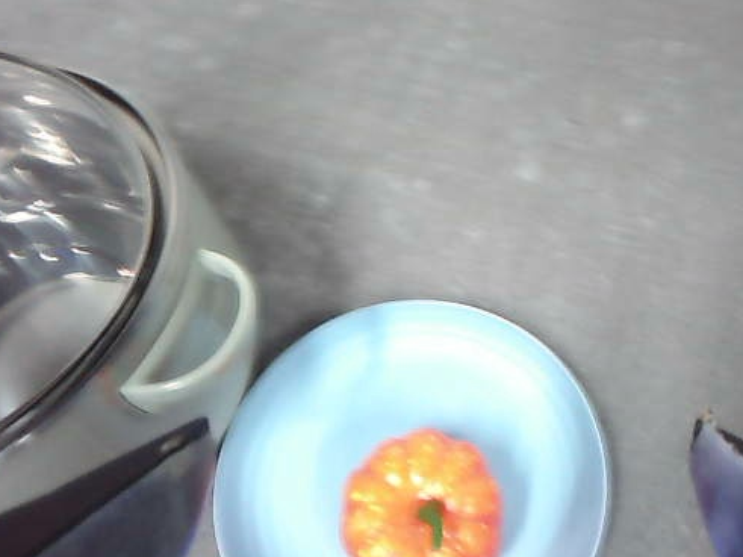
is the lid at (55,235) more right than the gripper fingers No.
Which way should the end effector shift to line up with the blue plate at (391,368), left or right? left
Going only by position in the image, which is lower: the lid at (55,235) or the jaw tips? The jaw tips.
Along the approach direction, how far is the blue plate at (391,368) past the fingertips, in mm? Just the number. 246
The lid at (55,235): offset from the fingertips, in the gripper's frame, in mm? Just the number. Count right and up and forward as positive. (-234, -35, 276)
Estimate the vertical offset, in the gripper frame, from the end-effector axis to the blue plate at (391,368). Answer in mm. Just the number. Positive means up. -108
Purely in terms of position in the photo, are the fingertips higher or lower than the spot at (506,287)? Lower.
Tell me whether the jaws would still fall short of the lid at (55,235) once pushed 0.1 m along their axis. Yes.
